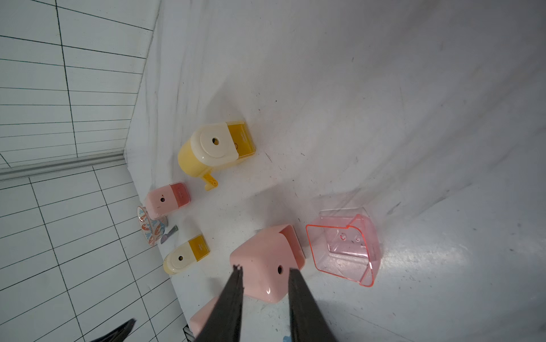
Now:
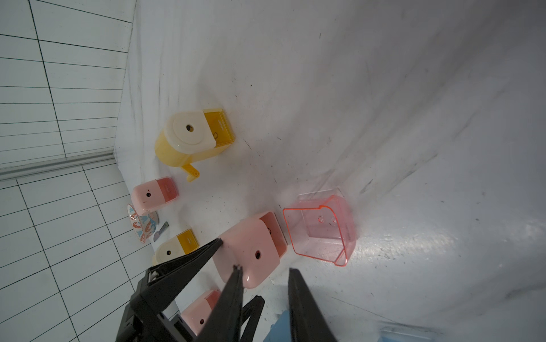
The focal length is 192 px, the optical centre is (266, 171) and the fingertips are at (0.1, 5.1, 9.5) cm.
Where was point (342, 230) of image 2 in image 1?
[369, 251]
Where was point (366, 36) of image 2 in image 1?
[401, 64]
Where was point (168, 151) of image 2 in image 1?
[191, 162]
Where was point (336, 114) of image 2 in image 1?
[365, 135]
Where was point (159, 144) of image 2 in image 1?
[182, 154]
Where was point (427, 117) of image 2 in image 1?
[462, 147]
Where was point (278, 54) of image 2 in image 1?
[307, 73]
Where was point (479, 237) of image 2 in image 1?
[512, 268]
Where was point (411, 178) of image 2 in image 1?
[442, 204]
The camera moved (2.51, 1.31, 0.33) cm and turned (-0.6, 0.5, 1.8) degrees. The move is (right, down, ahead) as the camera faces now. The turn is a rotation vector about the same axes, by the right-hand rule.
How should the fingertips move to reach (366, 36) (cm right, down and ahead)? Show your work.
Match in image 1: (401, 64)
Lens distortion: small
Corrected for the turn = (401, 64) rotated by (0.6, -0.5, -1.8) degrees = (396, 58)
Shift in x = 396 - 366 = 30 px
Pixels from centre = 396 - 266 = 130 px
Depth = (focal length * move right - pixels from centre * move ahead) / shift = (192 * 2.51 - 130 * 0.33) / 30 = (481.92 - 42.9) / 30 = 439.02 / 30 = 14.6 cm
Right of the camera ~ 7.7 cm
Down from the camera ~ -9.5 cm
From the fingertips = (right, down, depth) - fingertips = (7.7, -9.5, 14.6) - (0.1, 5.1, 9.5) = (7.6, -14.6, 5.1) cm
Is that point where the fingertips would close? no
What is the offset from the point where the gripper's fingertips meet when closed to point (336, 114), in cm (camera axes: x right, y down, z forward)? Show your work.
Match in image 1: (365, 135)
Lens distortion: small
Corrected for the turn = (365, 135) rotated by (0.6, -0.5, -1.8) degrees = (362, 130)
Shift in x = 362 - 336 = 26 px
Pixels from centre = 362 - 266 = 96 px
Depth = (focal length * move right - pixels from centre * move ahead) / shift = (192 * 2.51 - 96 * 0.33) / 26 = (481.92 - 31.68) / 26 = 450.24 / 26 = 17.3 cm
Right of the camera ~ 6.4 cm
Down from the camera ~ -4.8 cm
From the fingertips = (right, down, depth) - fingertips = (6.4, -4.8, 17.3) - (0.1, 5.1, 9.5) = (6.3, -9.9, 7.8) cm
Is that point where the fingertips would close? no
